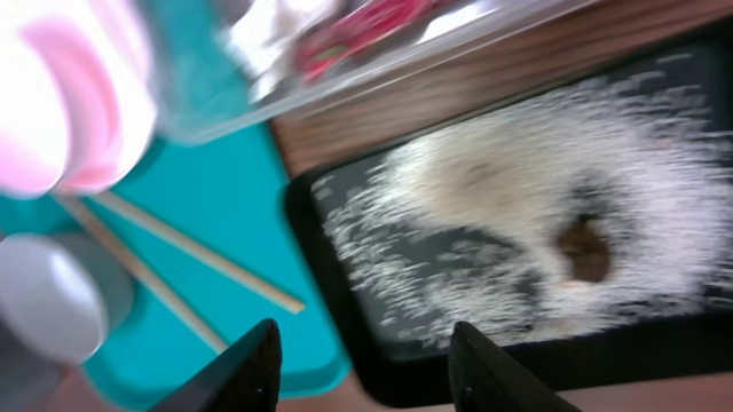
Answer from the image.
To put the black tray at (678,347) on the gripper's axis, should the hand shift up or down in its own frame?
Down
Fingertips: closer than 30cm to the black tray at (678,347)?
Yes
